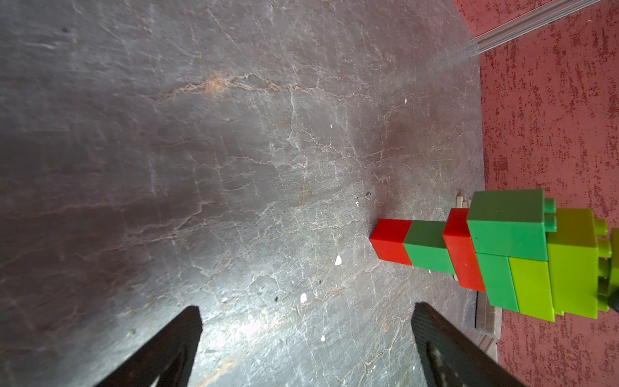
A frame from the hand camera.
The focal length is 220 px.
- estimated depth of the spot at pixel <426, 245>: 198 mm
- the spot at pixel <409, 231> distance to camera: 219 mm
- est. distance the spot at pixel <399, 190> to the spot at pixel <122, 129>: 285 mm
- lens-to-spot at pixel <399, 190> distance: 292 mm
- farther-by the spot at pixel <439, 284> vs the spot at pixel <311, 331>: 182 mm
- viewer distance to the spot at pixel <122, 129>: 110 mm
